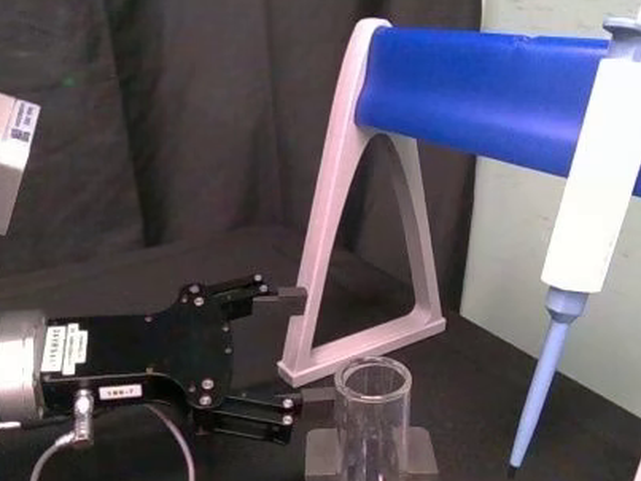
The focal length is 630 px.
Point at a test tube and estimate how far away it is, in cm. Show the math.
Position in the image: (374, 384)
Opposite edges: (341, 466), (405, 466)
Size in pixels = 405 - 341 = 64 px
True size ≈ 1.4 cm
Depth = focal length · true size / size in pixels = 630 · 1.4 / 64 = 13.8 cm
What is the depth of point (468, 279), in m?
1.035
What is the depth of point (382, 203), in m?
0.943
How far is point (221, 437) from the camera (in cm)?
44.9
